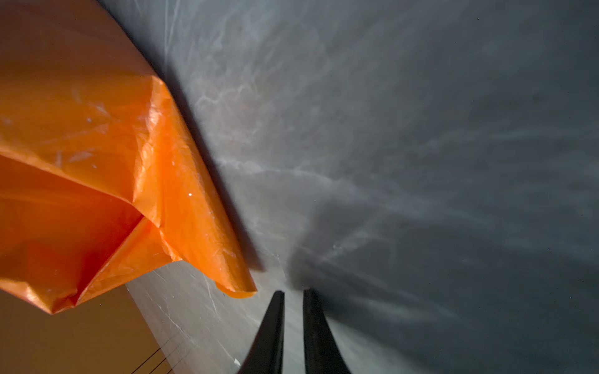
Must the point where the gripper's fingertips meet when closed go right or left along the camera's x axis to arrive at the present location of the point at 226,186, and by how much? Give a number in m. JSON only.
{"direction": "left", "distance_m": 0.035}

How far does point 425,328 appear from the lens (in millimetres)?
65

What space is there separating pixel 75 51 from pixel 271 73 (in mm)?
89

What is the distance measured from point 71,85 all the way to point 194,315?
0.778 feet

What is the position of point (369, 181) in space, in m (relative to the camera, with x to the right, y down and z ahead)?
(0.022, 0.000, 0.060)

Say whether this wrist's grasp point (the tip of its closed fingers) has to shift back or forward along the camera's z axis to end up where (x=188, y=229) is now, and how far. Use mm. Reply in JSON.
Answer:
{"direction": "forward", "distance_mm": 17}

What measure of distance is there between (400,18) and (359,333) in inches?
3.81

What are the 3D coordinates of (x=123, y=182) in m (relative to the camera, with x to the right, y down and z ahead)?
(-0.088, 0.000, 0.109)

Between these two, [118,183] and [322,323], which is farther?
[118,183]

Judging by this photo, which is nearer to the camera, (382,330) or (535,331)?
(535,331)

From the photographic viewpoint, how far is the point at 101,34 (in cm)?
9.8

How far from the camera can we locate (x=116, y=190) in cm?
10.8

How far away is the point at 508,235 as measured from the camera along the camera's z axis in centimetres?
4.5

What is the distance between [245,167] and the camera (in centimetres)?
9.2

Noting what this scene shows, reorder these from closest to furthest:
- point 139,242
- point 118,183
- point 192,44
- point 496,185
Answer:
point 496,185
point 192,44
point 118,183
point 139,242

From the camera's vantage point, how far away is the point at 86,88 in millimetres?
86

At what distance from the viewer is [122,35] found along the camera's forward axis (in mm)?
106

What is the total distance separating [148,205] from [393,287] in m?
0.13

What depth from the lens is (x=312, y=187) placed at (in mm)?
73

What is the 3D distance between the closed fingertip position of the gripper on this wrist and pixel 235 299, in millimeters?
74

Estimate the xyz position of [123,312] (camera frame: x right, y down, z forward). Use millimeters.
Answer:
(-529, 378, 652)

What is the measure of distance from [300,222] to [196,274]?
0.478 feet

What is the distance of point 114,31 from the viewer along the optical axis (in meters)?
0.10

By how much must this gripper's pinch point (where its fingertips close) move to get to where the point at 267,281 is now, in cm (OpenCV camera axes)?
(-1.5, 0.0, 1.9)

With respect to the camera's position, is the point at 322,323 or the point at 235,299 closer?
the point at 322,323

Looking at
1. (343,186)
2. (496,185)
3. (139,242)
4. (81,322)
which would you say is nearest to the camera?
(496,185)

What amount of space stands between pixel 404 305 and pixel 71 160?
0.458ft
